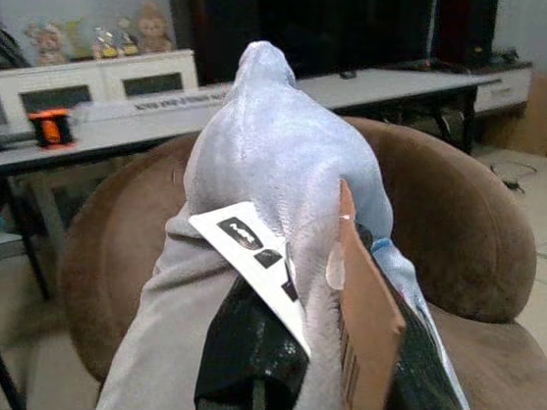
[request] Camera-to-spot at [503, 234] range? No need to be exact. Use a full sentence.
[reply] Relative to the camera, the spot at [503, 234] sits at a depth of 720 millimeters.
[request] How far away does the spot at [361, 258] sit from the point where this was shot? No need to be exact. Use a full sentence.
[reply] The distance from the camera to the spot at [361, 258] is 64 millimeters.
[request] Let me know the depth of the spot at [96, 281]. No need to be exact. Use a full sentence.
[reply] In camera coordinates, the spot at [96, 281] has a depth of 647 millimeters.
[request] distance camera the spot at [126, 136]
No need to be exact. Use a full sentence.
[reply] The range from the camera to the spot at [126, 136] is 999 millimeters.
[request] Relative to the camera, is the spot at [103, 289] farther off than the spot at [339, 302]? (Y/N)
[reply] Y
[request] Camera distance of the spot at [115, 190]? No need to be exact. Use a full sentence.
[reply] From the viewpoint of this photo, the spot at [115, 190] is 774 millimeters away.
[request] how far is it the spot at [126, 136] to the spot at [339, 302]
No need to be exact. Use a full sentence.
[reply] The estimated distance from the spot at [339, 302] to the spot at [126, 136] is 1022 millimeters.
